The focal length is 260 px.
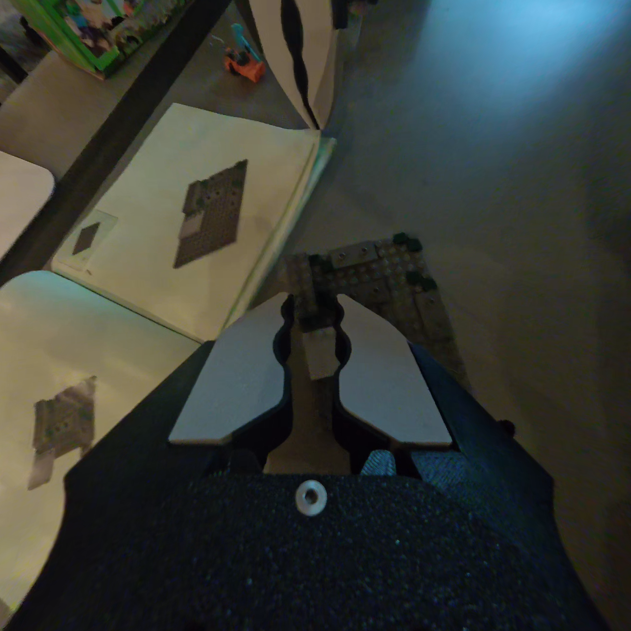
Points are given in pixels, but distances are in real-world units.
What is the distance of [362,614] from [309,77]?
0.244 m

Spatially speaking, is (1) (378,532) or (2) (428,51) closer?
(1) (378,532)

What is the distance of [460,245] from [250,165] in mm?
185

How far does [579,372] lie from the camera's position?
0.160 metres

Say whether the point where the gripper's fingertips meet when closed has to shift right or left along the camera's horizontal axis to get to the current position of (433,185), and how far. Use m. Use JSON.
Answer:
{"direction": "right", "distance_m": 0.094}

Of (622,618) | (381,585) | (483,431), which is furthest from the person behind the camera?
(622,618)

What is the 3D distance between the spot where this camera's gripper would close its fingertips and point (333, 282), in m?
0.052

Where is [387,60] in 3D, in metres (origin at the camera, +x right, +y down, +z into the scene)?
(0.067, -0.240, 0.249)

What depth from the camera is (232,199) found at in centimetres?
22.4

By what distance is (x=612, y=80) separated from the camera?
0.213 m

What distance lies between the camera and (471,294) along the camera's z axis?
181mm

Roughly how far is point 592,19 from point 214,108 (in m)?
0.347

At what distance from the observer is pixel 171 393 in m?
0.074

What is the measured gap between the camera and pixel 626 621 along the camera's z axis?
0.422 feet

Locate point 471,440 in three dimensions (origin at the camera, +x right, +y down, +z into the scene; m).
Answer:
(0.038, 0.030, 0.064)

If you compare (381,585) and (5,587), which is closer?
(381,585)

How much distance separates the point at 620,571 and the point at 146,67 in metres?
0.546

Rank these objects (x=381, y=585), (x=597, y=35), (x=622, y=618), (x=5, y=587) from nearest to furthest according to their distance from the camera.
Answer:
(x=381, y=585) → (x=622, y=618) → (x=5, y=587) → (x=597, y=35)

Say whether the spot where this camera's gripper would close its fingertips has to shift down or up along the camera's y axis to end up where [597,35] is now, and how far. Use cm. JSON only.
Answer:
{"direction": "up", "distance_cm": 23.0}

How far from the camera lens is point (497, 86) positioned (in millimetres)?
225

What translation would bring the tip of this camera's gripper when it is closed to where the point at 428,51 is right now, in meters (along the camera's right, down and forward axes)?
(0.106, -0.236, 0.102)

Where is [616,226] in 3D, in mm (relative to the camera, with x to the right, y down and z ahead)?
(206, -61, 181)

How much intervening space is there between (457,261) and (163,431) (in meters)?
0.197

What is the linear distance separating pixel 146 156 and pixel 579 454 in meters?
0.397

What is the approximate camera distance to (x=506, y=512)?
0.168 ft

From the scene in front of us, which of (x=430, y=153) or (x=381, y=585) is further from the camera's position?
(x=430, y=153)

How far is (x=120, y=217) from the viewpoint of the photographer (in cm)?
23.2
